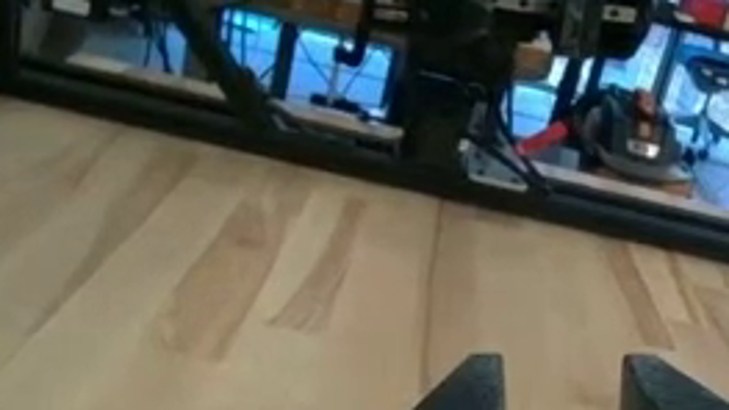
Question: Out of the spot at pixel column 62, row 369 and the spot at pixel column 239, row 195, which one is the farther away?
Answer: spot at pixel column 239, row 195

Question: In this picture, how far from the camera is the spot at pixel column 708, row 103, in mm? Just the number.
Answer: 4315

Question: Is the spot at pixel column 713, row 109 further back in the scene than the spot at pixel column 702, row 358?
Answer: yes

